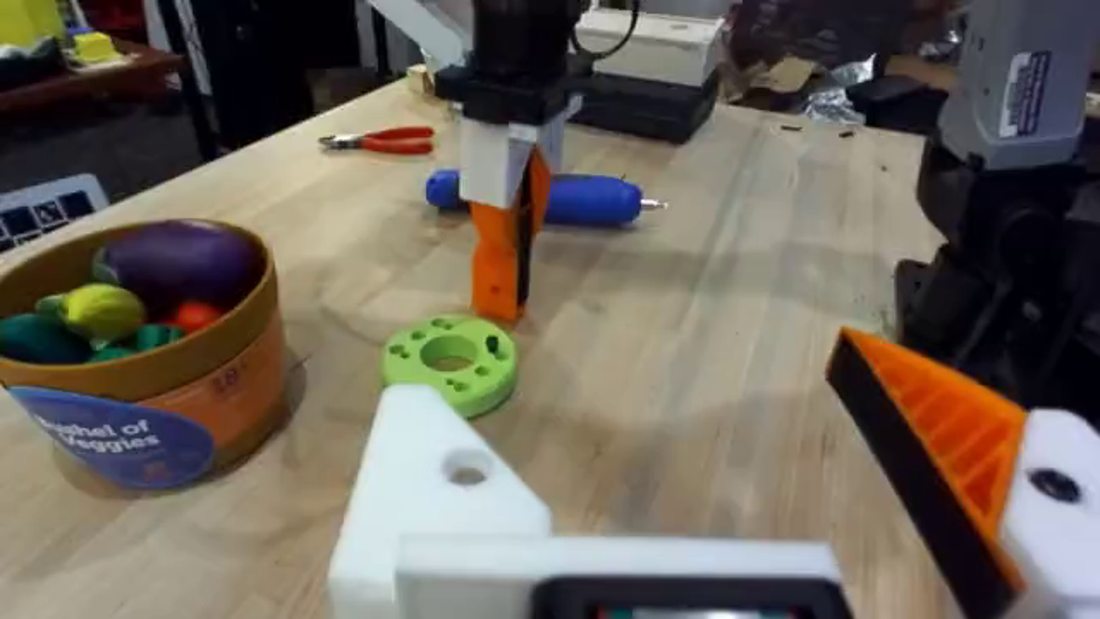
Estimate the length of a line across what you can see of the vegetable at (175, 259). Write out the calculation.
Real span ≈ 4.7 cm
Edges: (172, 220), (180, 301)
Apparent span = √((180 - 172)² + (301 - 220)²) = 81 px
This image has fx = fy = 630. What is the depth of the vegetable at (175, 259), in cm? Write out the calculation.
Distance = focal length · real span / apparent span = 630 · 4.7 / 81 = 36.6 cm
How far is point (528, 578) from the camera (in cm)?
9.9
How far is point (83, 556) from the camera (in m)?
0.305
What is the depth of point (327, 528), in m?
0.323
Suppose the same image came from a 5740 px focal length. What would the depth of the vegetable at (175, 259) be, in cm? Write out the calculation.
Distance = focal length · real span / apparent span = 5740 · 4.7 / 81 = 333.1 cm
